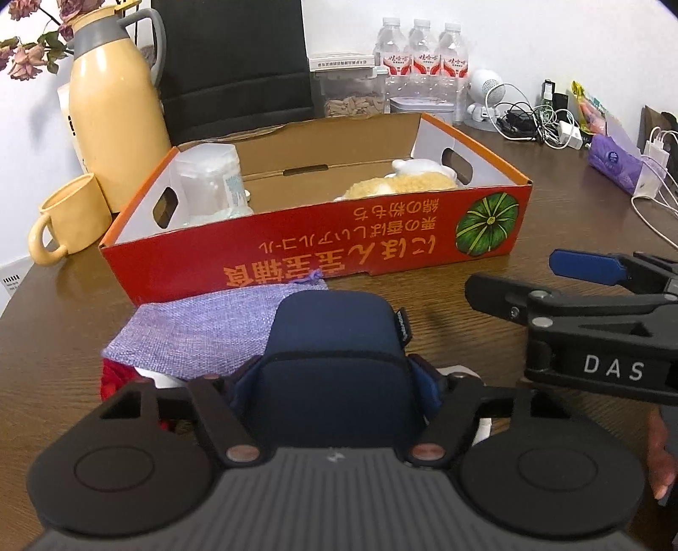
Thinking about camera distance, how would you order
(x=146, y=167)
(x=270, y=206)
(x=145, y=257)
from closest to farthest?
1. (x=145, y=257)
2. (x=270, y=206)
3. (x=146, y=167)

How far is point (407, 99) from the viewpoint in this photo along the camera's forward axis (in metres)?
0.49

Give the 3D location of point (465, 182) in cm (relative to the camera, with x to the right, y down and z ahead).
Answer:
(13.1, -10.3, 29.5)

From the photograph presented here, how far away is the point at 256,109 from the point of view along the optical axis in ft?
1.48

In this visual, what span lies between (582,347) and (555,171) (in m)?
0.47

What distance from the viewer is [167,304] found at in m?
0.21

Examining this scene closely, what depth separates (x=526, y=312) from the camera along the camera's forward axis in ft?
0.38

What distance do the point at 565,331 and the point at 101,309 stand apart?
0.33 metres

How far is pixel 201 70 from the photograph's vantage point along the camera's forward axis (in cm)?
39.5

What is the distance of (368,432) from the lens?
3.82 inches

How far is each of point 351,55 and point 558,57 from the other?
568mm

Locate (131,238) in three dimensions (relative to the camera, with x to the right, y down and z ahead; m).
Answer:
(-0.163, -0.035, 0.211)

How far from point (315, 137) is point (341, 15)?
329mm

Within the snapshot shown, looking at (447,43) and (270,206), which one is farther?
(447,43)

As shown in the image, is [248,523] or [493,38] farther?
[493,38]

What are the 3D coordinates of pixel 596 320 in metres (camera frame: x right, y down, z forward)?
(0.088, 0.013, 0.080)

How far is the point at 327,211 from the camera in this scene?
19.1 cm

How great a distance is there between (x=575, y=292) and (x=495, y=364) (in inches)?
4.63

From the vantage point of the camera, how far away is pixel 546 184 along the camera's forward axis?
14.39 inches

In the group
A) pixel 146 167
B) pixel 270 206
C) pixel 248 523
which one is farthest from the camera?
pixel 146 167

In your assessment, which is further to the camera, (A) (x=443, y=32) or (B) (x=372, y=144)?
(A) (x=443, y=32)

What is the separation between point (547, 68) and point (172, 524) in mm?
901

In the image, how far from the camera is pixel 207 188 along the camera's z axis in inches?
10.09
